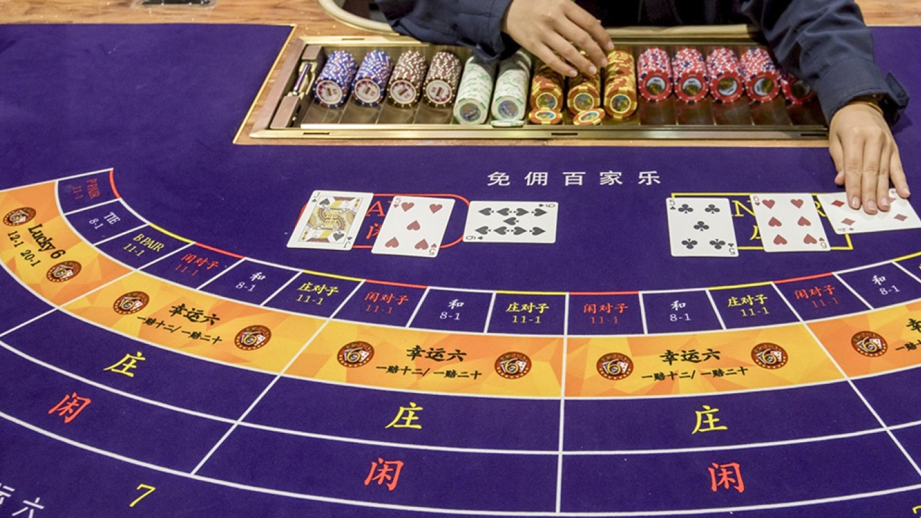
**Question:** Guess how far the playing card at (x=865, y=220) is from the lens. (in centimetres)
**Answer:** 82.5cm

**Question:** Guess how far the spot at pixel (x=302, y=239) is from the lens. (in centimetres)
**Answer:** 80.1cm

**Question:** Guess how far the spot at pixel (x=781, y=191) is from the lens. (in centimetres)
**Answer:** 85.6cm

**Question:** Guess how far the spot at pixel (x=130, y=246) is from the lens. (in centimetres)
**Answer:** 79.7cm

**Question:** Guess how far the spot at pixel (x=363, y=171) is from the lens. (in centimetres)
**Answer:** 88.3cm

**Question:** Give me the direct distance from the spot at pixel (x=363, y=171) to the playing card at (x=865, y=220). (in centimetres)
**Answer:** 46.3cm

